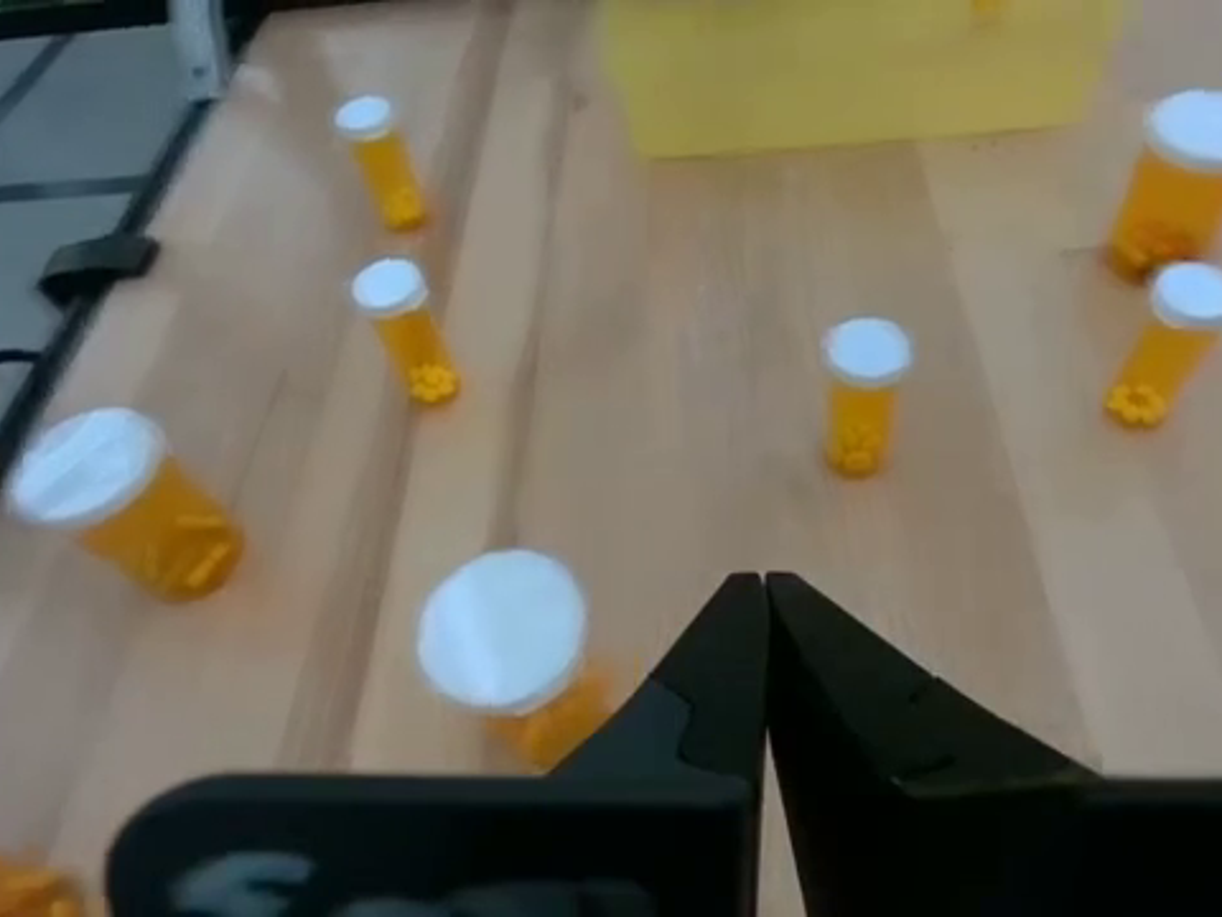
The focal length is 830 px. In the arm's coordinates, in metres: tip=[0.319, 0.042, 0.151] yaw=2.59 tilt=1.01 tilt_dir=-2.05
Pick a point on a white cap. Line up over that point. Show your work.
White cap: at (502, 620)
Spot straight below the gripper: (780, 856)
Offset right in the picture ≈ -0.070 m
Offset up in the picture ≈ 0.046 m
Picture right, in the arm's axes = (cos(yaw), sin(yaw)) = (cos(2.59), sin(2.59)) = (-0.852, 0.524)
Picture up, in the arm's axes = (-sin(yaw), cos(yaw)) = (-0.524, -0.852)
Move = offset right × picture right + offset up × picture up = -0.070 × (-0.852, 0.524) + 0.046 × (-0.524, -0.852) = (0.036, -0.076) m
New position = tip + move = (0.319, 0.042) + (0.036, -0.076) = (0.355, -0.034) m
Length of the move = √(0.036² + (-0.076)²) = 0.084 m
Lined up before the move (within 0.02 m)? 0.084 ≥ 0.02, so no
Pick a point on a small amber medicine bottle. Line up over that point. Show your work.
Small amber medicine bottle: at (1197, 296)
Spot straight below the gripper: (780, 856)
Offset right in the picture ≈ 0.147 m
Offset up in the picture ≈ 0.153 m
Picture right, in the arm's axes = (cos(yaw), sin(yaw)) = (cos(2.59), sin(2.59)) = (-0.852, 0.524)
Picture up, in the arm's axes = (-sin(yaw), cos(yaw)) = (-0.524, -0.852)
Move = offset right × picture right + offset up × picture up = 0.147 × (-0.852, 0.524) + 0.153 × (-0.524, -0.852) = (-0.205, -0.053) m
New position = tip + move = (0.319, 0.042) + (-0.205, -0.053) = (0.114, -0.011) m
Length of the move = √((-0.205)² + (-0.053)²) = 0.212 m
Lined up before the move (within 0.02 m)? 0.212 ≥ 0.02, so no
